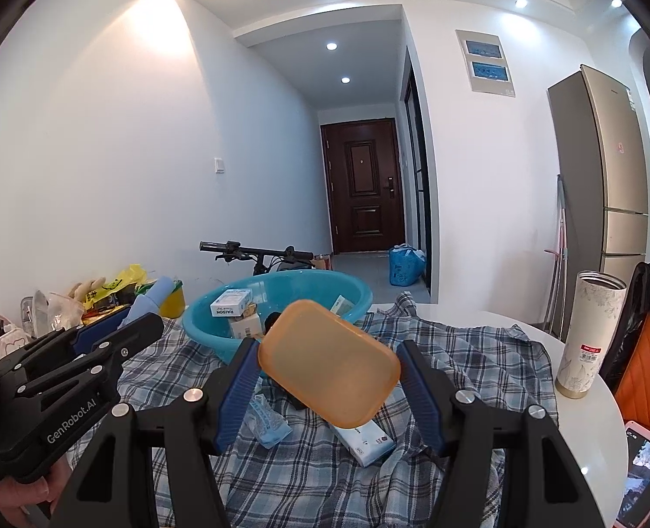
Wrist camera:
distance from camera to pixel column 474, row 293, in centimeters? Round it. It's roughly 156 centimetres from the lens.
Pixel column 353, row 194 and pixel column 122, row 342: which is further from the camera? My answer is pixel column 353, row 194.
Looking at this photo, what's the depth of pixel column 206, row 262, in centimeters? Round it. I'd estimate 135 centimetres.
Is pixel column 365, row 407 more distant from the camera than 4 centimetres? Yes.
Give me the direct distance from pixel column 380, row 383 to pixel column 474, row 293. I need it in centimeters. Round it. Around 176 centimetres, point to point.
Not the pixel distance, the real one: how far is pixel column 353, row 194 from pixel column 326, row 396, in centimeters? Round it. Somewhere around 427 centimetres.
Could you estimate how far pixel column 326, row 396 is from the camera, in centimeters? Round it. Estimated at 10 centimetres.
